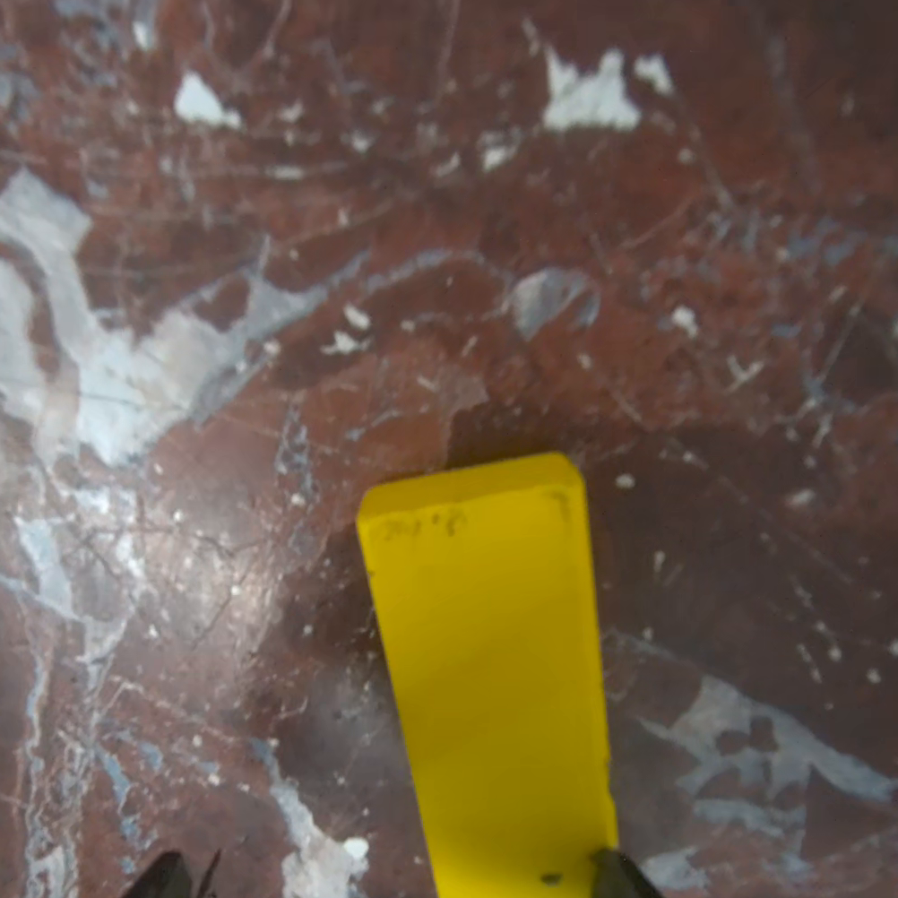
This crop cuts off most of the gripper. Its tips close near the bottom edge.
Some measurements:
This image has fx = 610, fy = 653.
[request] Does the end effector have to travel left to line up with the outer yellow block near <496, 719>? True or false?
[reply] false
